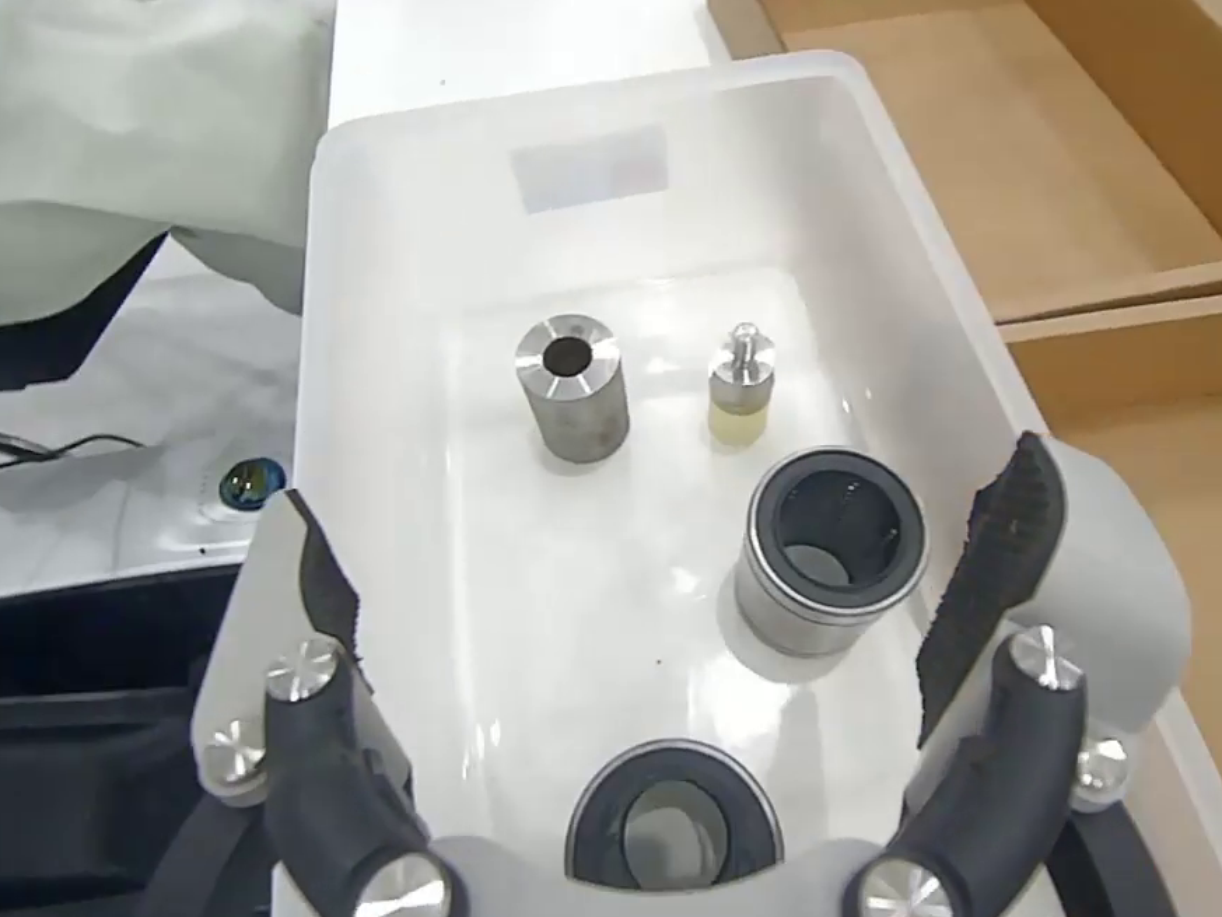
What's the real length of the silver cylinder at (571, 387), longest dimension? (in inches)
approx. 2.3 inches
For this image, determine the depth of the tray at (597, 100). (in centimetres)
approx. 23.3 centimetres
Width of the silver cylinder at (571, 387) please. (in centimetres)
approx. 3.4 centimetres
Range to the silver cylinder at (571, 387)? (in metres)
approx. 0.233 metres
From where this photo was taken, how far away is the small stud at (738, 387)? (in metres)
approx. 0.240 metres
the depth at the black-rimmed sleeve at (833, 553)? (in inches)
approx. 9.8 inches
